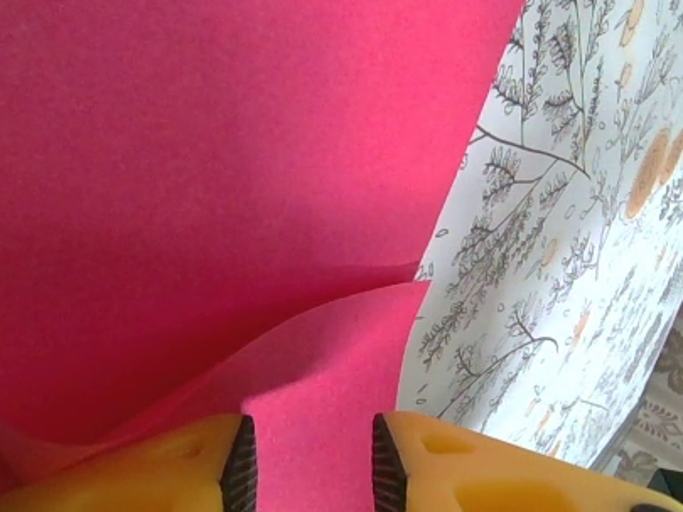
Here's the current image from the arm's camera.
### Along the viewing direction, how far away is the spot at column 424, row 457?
8 cm

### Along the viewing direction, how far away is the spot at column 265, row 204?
8 cm

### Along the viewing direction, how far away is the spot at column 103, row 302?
7 cm

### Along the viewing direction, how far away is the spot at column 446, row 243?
13 cm

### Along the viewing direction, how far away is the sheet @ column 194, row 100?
7 cm

